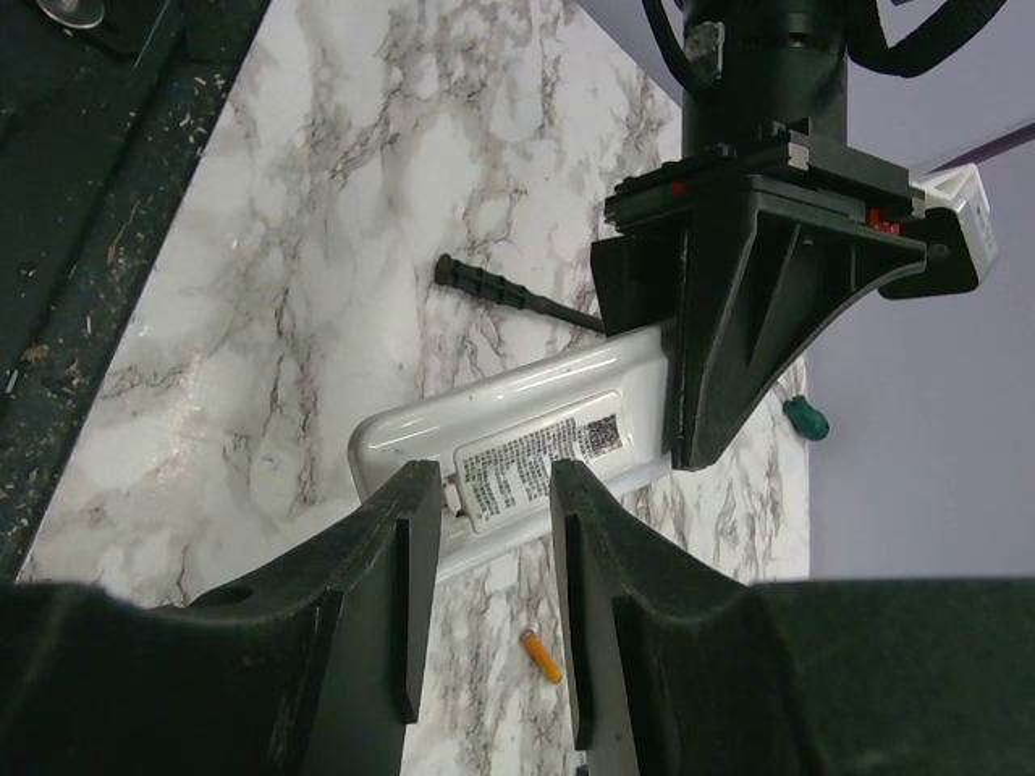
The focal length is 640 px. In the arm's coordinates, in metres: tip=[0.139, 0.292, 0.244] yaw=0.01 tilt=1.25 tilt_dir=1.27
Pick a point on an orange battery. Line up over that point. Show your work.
Orange battery: pixel (537, 650)
Going straight down, the gripper lands at: (198, 520)
Error right in the image ~ 0.221 m
Error up in the image ~ -0.082 m
Image right, in the arm's axes = (cos(yaw), sin(yaw)) = (cos(0.01), sin(0.01)) = (1.000, 0.010)
Image up, in the arm's axes = (-sin(yaw), cos(yaw)) = (-0.010, 1.000)
Move = error right * image right + error up * image up = 0.221 * (1.000, 0.010) + (-0.082) * (-0.010, 1.000) = (0.222, -0.080) m
Target = tip + move = (0.139, 0.292) + (0.222, -0.080) = (0.361, 0.212) m
Length of the move = sqrt(0.222**2 + (-0.080)**2) = 0.236 m
Lined up to begin with (within 0.02 m)? 0.236 >= 0.02, so no
